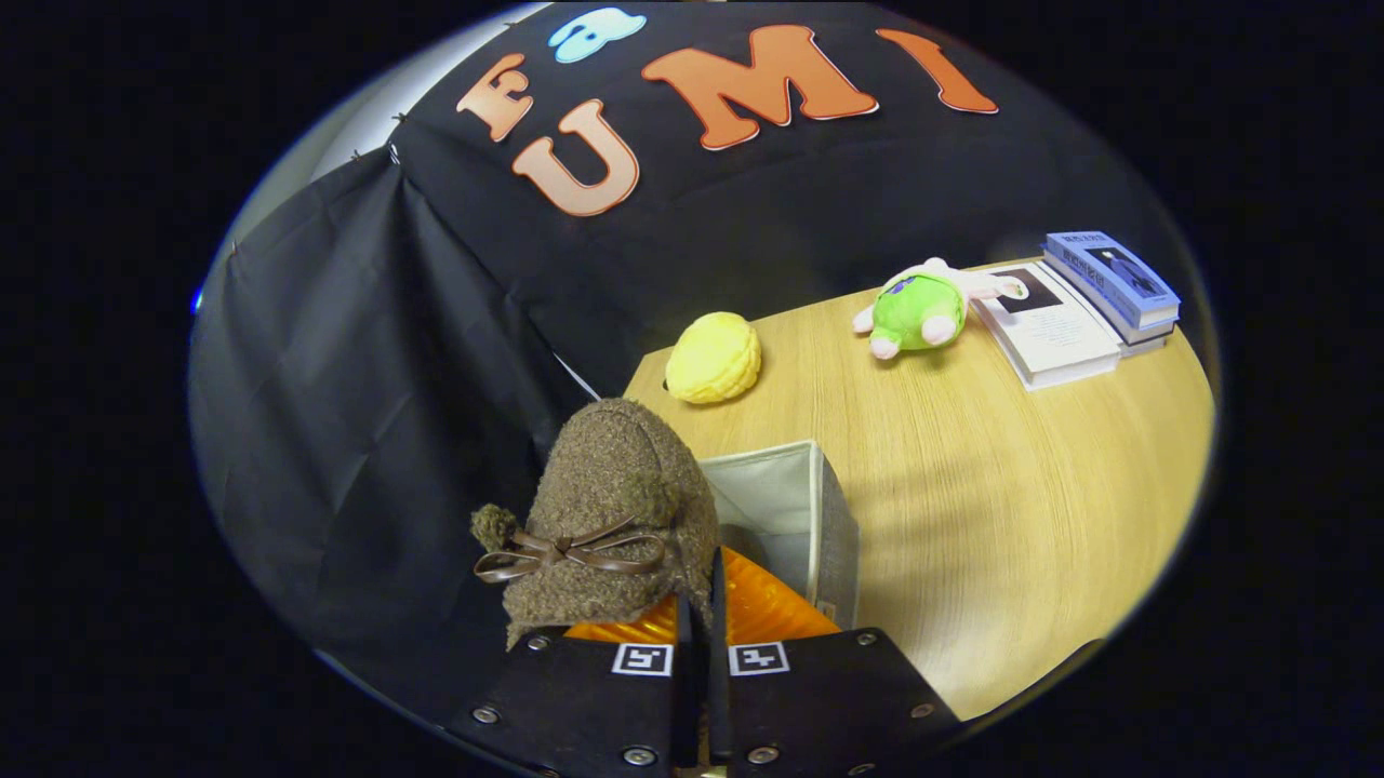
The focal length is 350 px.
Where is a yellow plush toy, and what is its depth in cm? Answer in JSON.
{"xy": [714, 363], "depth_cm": 52.1}
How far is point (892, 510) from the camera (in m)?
0.305
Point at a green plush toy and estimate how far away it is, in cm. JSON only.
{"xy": [915, 317], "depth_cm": 35.9}
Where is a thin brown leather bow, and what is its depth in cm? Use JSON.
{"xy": [584, 554], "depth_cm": 10.9}
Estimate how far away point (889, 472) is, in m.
0.339
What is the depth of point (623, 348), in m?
0.964
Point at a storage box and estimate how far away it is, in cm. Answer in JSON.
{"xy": [775, 487], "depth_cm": 25.6}
